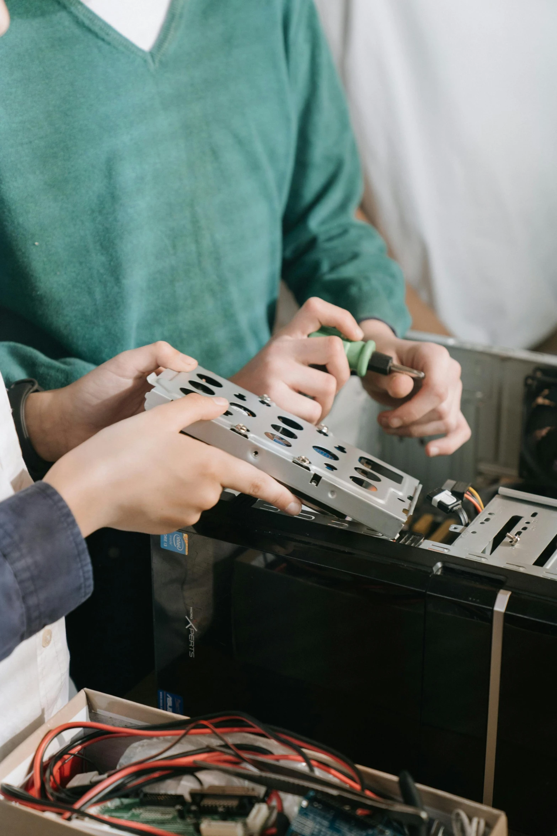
Tell me how wide the screwdriver is. Report lengths in cm.
=> 2.8
Which is physically bigger? the black wristband or the electronic component near (295, 452)
=> electronic component
The black wristband and the electronic component near (295, 452): which is further from the camera?
=> black wristband
